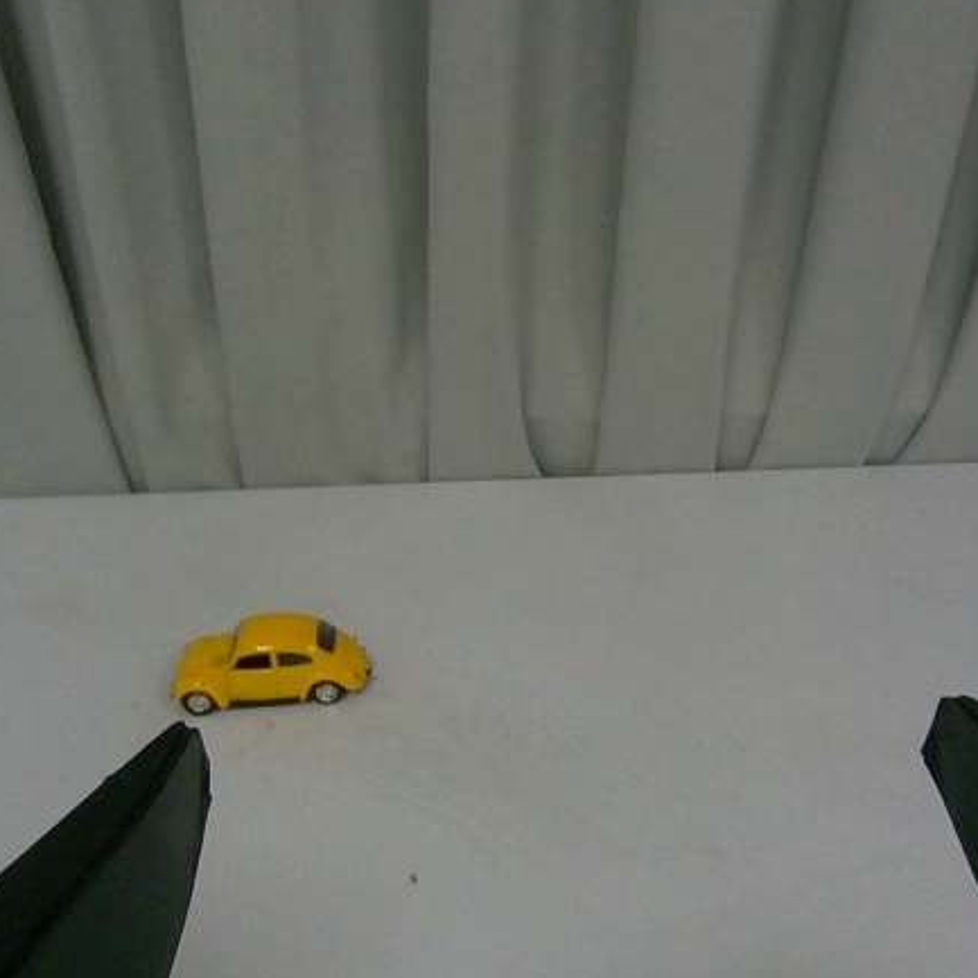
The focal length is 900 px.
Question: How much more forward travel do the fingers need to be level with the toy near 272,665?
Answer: 28.5 cm

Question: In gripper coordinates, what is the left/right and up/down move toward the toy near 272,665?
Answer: left 10.3 cm, down 21.9 cm

